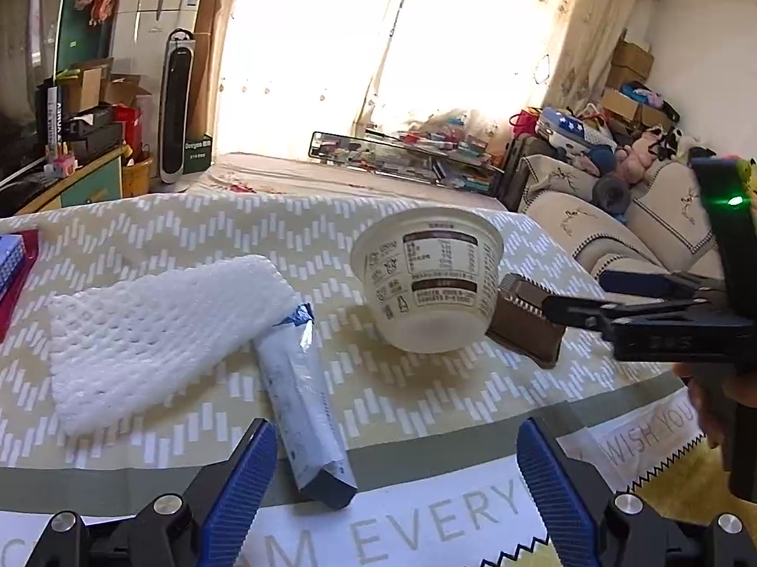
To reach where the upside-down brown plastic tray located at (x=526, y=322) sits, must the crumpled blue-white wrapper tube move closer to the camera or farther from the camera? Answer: farther
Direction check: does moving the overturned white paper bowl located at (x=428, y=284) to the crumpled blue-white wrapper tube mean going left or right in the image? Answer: left
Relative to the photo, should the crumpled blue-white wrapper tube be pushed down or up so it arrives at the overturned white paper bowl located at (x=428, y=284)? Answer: up
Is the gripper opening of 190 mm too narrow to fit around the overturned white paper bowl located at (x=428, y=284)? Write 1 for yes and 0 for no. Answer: 0
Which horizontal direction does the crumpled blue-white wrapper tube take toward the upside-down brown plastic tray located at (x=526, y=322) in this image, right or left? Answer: right
